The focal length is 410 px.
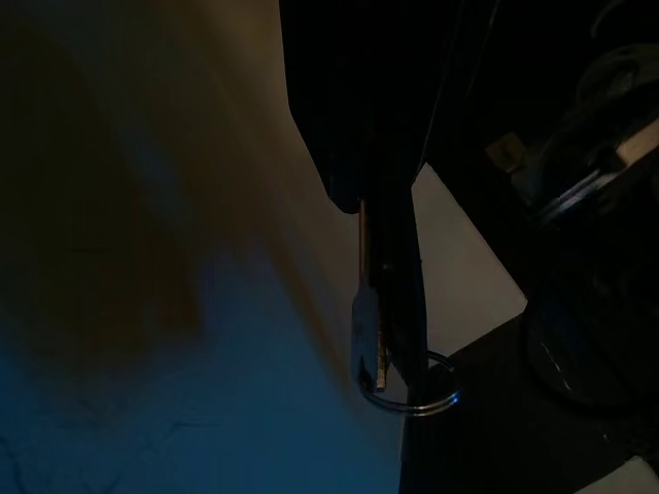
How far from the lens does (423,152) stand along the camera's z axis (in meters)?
0.069

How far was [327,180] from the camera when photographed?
0.081 meters

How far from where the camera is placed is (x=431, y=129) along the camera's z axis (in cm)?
6.5
